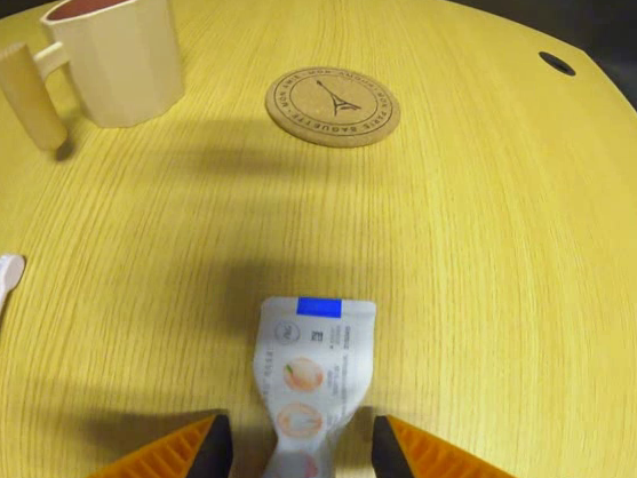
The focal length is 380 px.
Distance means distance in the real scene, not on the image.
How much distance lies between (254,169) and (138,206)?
67 mm

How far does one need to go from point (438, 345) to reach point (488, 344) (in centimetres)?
2.9

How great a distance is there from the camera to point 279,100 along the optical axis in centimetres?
22.8

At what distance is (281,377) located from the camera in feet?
0.418

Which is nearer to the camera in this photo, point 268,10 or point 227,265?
point 227,265

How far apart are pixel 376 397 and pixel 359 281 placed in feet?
0.202

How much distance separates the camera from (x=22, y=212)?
17.3 centimetres

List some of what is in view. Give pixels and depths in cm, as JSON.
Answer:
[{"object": "cup", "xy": [117, 52], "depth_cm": 15.5}, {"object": "wooden table", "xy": [541, 303], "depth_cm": 17.9}, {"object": "round coaster", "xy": [331, 108], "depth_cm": 22.9}, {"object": "toothpaste tube", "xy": [300, 419], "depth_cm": 12.0}]

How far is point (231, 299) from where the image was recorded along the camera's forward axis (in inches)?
6.43

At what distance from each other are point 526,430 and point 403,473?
3.86 inches

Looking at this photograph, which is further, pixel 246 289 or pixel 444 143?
pixel 444 143

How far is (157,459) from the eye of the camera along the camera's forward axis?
0.309ft

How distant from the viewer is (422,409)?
146mm

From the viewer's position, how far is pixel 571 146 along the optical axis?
0.256m

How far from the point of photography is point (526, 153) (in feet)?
0.784

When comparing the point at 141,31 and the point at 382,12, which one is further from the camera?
the point at 382,12

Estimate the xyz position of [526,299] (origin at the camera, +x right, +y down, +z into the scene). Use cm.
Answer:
(11.6, 3.5, 17.9)

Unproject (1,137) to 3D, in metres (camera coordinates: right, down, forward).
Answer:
(-0.251, -0.101, 0.204)
